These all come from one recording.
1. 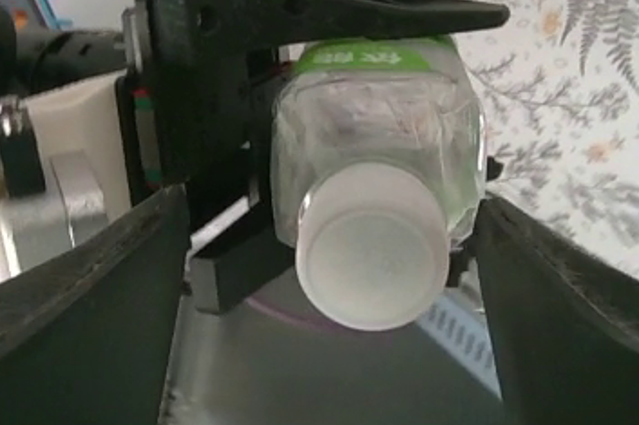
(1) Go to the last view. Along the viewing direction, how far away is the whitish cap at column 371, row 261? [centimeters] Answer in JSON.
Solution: {"value_cm": 14.1}
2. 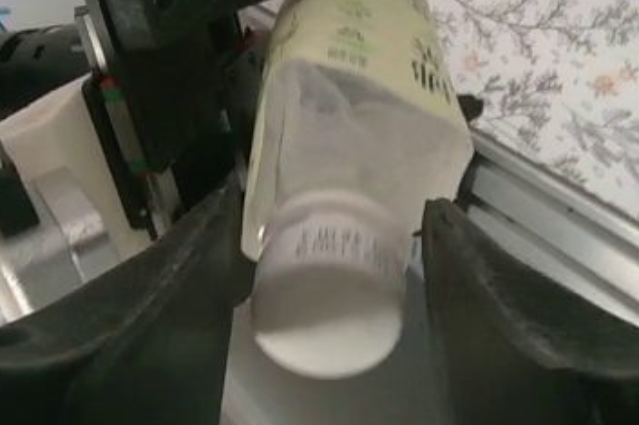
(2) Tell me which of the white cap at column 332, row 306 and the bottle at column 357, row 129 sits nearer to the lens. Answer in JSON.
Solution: {"value": "white cap"}
